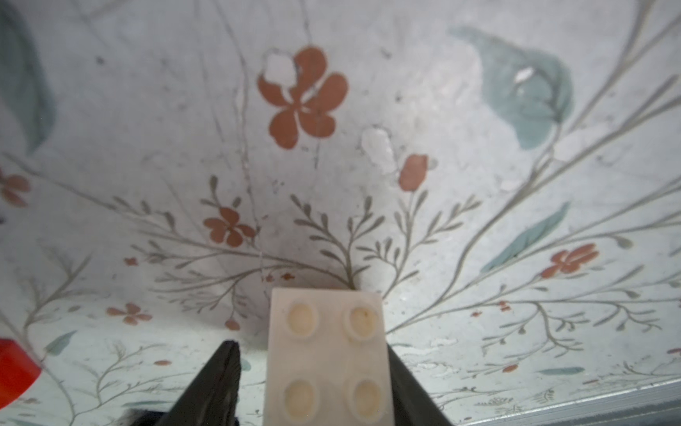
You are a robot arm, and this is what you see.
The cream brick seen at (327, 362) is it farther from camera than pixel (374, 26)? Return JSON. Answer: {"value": true}
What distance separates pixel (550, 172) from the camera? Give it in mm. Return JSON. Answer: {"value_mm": 64}
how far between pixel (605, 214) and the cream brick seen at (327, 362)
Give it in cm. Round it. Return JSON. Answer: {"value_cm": 8}
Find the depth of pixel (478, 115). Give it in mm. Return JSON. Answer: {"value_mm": 52}
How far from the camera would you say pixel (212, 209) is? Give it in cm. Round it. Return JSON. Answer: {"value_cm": 6}
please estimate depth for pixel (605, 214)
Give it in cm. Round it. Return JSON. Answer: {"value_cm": 8}
